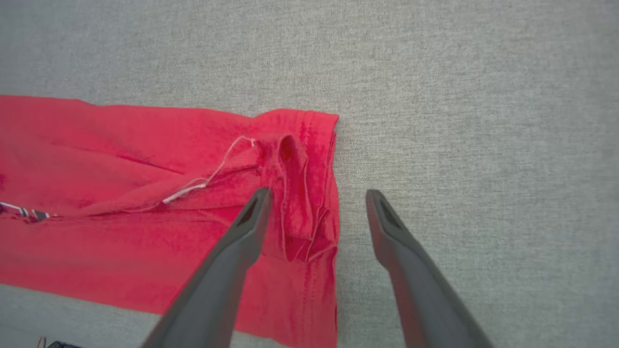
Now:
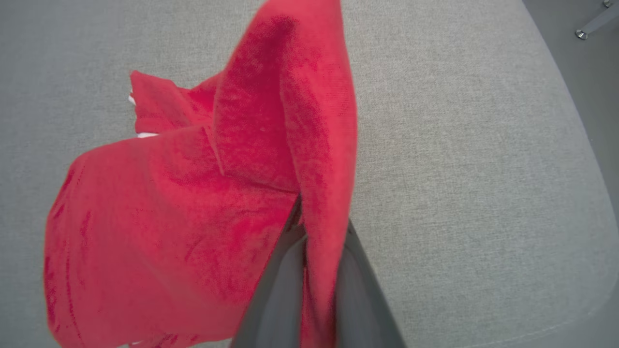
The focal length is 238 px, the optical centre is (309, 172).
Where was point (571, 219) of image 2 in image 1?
out of view
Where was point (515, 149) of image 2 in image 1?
out of view
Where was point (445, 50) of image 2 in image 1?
out of view
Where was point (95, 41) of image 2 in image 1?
out of view
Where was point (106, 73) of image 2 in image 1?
[195, 16]
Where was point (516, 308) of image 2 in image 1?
out of view
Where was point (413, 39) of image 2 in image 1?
out of view
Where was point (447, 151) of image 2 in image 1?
out of view
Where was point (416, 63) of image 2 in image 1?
out of view
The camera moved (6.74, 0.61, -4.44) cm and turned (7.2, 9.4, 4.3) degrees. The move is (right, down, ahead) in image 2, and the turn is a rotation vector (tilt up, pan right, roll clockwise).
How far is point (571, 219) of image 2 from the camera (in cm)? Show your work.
Same point in image 1: out of view, so can't triangulate
Depth ≈ 17.3 cm
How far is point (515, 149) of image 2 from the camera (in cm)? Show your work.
Same point in image 1: out of view, so can't triangulate
Depth ≈ 18.6 cm
